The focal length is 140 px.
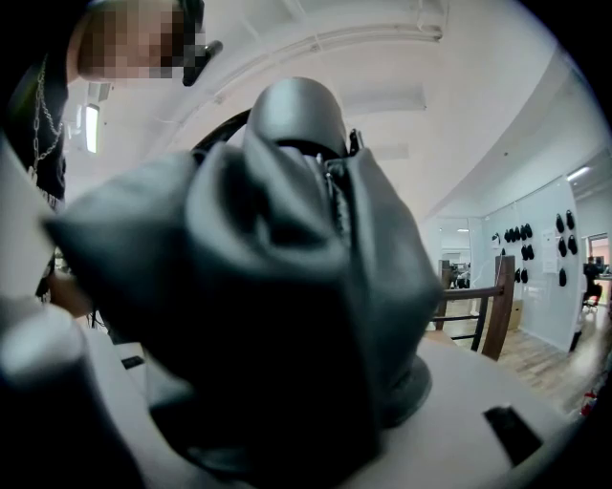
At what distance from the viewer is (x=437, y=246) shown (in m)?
2.643

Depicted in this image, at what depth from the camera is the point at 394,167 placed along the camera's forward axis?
3154 millimetres

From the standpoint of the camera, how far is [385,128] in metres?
2.050

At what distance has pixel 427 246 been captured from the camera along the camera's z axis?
273.6 cm

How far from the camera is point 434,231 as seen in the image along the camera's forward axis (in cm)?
268.2

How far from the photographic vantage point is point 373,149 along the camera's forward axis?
2682mm

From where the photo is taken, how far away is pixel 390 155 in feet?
9.048

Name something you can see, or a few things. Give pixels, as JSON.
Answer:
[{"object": "umbrella", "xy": [286, 277]}]
